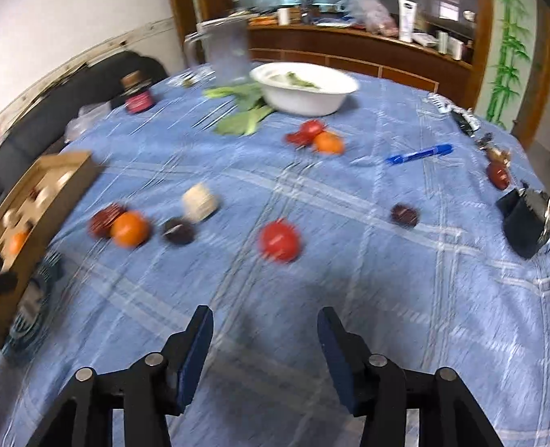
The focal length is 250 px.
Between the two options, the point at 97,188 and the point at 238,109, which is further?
the point at 238,109

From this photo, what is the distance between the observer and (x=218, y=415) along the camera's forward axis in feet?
0.376

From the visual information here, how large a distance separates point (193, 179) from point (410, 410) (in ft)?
0.919

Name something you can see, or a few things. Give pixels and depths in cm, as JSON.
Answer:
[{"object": "tray", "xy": [62, 178], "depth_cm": 27.1}, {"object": "bowl", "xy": [304, 89], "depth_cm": 26.8}]

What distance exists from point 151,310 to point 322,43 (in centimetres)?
94.2

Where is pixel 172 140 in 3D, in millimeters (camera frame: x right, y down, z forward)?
(-144, -121, 319)

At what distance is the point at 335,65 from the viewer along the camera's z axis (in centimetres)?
75.2

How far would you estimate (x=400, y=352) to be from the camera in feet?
0.434

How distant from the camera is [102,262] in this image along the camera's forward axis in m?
0.193

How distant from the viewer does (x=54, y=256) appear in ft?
0.665

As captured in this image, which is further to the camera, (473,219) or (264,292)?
(473,219)

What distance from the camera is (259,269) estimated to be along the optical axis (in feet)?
0.597

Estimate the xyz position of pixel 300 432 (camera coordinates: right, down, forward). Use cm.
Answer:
(1.7, 12.0, 10.6)

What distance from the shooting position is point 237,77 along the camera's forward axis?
0.393 metres

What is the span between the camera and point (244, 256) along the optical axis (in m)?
0.190

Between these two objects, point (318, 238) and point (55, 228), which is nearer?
point (318, 238)

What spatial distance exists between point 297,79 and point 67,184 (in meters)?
0.363

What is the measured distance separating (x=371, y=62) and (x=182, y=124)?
0.702 metres
